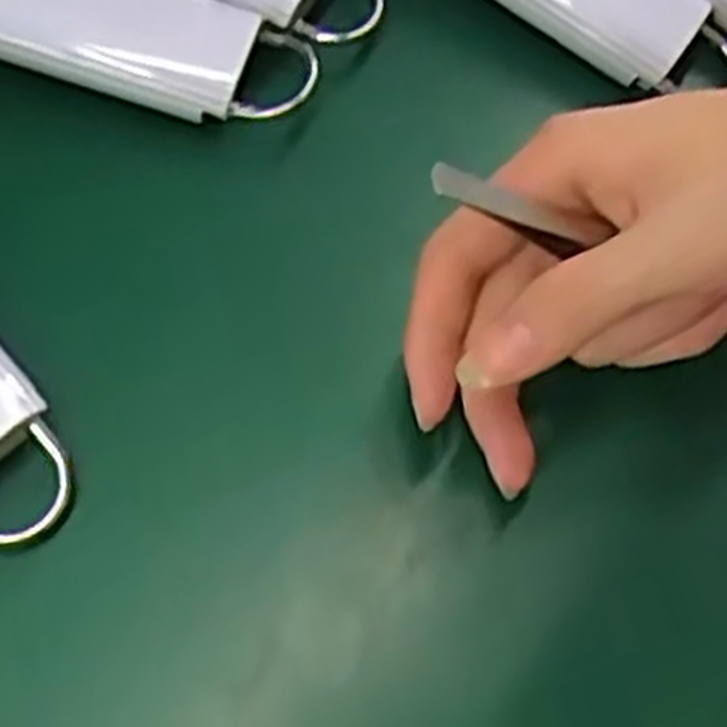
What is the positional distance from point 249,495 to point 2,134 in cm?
14.0

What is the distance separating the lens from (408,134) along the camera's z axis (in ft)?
1.296

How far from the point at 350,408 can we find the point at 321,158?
3.28 inches

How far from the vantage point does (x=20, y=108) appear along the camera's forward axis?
381mm

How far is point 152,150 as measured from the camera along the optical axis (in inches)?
15.03

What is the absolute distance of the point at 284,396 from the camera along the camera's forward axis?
14.79 inches

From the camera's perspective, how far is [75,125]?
38.2 cm

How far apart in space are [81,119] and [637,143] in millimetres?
184

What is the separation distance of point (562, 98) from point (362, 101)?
0.234ft

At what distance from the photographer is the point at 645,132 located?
11.75 inches

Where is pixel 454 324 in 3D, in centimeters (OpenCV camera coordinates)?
(2.5, -1.1, 31.9)

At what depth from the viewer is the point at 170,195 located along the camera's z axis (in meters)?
0.376

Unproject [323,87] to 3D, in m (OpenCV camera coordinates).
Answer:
(-0.014, -0.094, 0.394)

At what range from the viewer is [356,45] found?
39.5 centimetres

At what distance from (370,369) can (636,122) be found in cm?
12.4

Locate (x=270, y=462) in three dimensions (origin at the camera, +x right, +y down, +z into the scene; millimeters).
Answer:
(-28, 30, 376)

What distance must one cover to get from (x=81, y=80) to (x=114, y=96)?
0.011m

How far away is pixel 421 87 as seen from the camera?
0.402 metres
